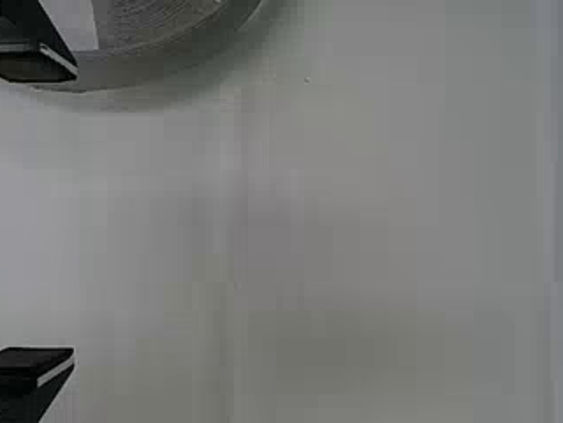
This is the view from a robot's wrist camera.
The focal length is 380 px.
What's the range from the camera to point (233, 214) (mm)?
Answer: 278
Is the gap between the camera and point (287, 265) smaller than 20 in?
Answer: yes
